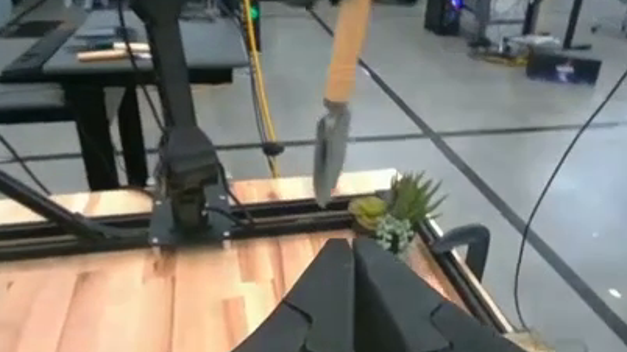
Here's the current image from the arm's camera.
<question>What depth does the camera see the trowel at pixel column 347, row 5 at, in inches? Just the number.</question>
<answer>11.0</answer>
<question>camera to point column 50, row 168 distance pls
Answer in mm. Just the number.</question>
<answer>2714</answer>
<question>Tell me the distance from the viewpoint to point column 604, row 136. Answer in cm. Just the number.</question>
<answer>333.1</answer>
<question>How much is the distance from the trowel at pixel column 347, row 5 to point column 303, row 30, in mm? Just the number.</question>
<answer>5612</answer>
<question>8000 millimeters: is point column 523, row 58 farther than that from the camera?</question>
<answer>no</answer>
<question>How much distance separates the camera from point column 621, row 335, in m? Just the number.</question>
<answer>1.818</answer>
